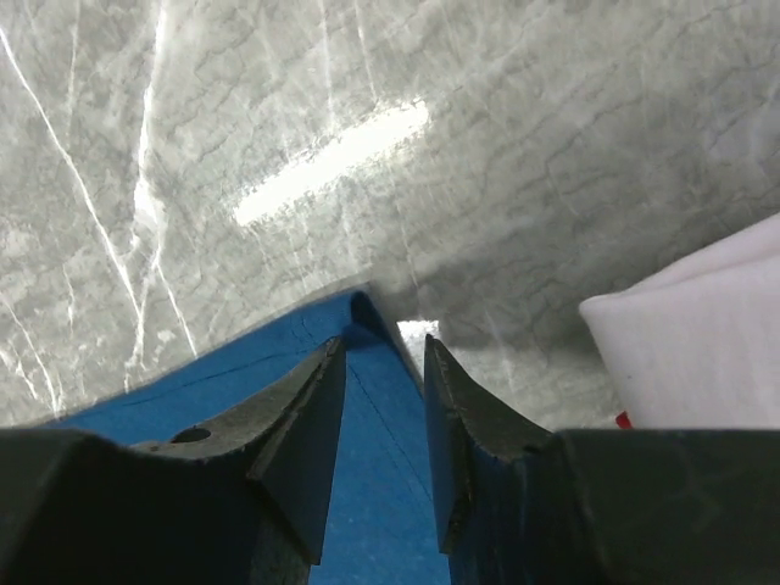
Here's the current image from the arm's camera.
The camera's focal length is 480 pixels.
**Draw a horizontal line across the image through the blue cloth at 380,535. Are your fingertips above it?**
yes

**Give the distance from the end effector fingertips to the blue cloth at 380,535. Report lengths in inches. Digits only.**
4.0

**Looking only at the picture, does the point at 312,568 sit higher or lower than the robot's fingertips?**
lower

